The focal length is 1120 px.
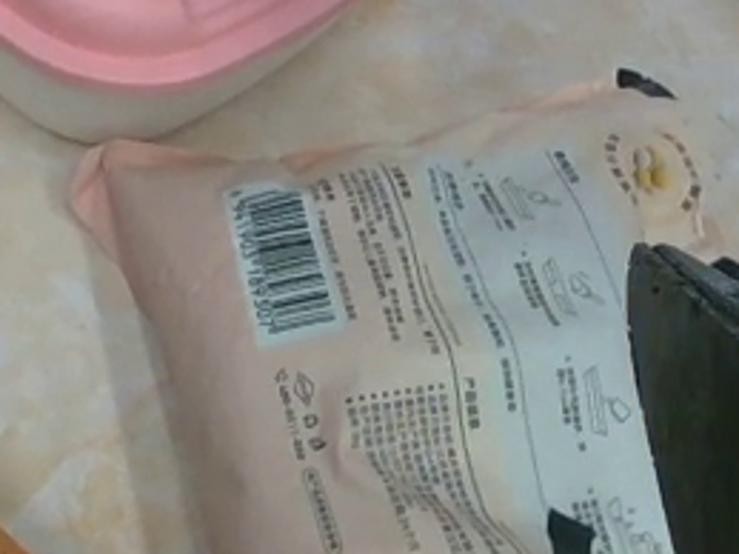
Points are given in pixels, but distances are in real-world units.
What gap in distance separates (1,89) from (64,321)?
106 millimetres

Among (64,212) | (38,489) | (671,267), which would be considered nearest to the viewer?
(671,267)

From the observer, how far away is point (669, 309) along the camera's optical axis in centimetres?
13.6

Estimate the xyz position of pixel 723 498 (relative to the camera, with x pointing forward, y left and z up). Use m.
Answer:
(0.122, -0.036, -0.023)

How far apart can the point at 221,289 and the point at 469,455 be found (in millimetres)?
104

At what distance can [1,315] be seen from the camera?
43.3cm

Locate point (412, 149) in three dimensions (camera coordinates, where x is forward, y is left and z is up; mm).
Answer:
(454, -17, 52)

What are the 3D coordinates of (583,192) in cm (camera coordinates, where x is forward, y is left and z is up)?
(45.2, -8.5, 3.5)

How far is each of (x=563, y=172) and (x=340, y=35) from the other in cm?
16.1

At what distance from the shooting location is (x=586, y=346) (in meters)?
0.419

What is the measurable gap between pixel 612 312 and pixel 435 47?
20.5 cm

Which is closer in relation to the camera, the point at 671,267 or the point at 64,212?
the point at 671,267

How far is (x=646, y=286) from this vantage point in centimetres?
14.5

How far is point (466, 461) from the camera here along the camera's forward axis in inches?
15.55

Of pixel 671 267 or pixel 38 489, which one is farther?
pixel 38 489

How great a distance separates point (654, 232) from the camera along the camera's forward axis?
46.6 centimetres

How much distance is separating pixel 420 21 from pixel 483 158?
148mm

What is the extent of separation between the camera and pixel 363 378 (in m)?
0.388

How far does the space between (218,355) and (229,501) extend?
0.162ft

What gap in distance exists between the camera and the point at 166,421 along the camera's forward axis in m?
0.432

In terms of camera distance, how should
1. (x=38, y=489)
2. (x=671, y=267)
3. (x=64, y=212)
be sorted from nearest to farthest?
(x=671, y=267) < (x=38, y=489) < (x=64, y=212)

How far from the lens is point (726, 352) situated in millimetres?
119
